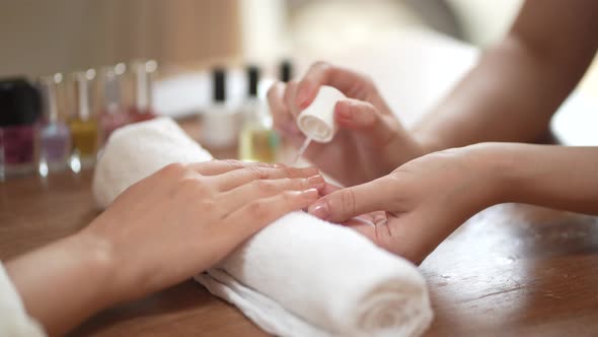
- Set the gripper width for the white nail polish bottle at pixel [220, 118]: how wide is it? Answer in a sentence.
- It's about 34mm across.
- What is the real-world size of the white nail polish bottle at pixel [220, 118] at its longest? Tell me briefly.
- Roughly 69mm at its longest.
- Which is nearer to us in this shot, the white nail polish bottle at pixel [220, 118] or the nail polish applicator at pixel [319, 118]? Answer in a sentence.
- The nail polish applicator is closer.
